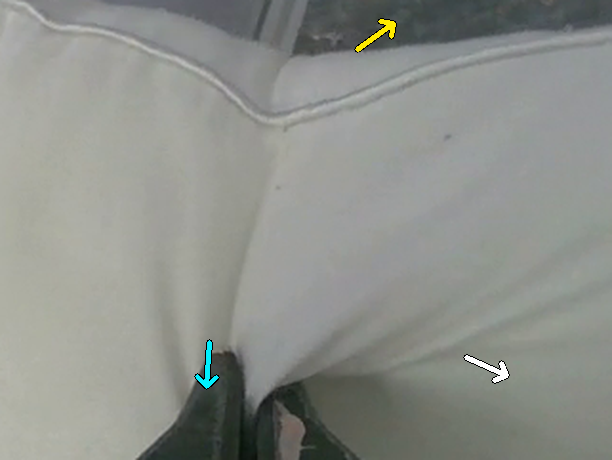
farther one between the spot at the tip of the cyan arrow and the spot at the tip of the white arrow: The spot at the tip of the white arrow
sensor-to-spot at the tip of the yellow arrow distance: 0.49 m
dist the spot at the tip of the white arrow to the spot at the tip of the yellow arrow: 0.36 m
